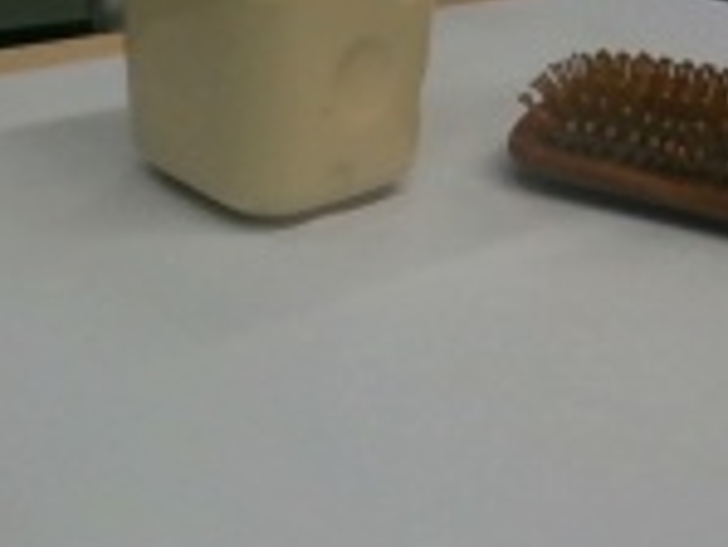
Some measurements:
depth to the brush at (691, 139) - 378mm.
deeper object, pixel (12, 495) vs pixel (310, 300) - Pixel (310, 300).
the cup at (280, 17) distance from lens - 323mm.
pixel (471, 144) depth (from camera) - 448mm.
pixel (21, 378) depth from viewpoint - 270mm.
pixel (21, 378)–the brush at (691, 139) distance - 241mm.
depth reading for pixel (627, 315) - 324mm.
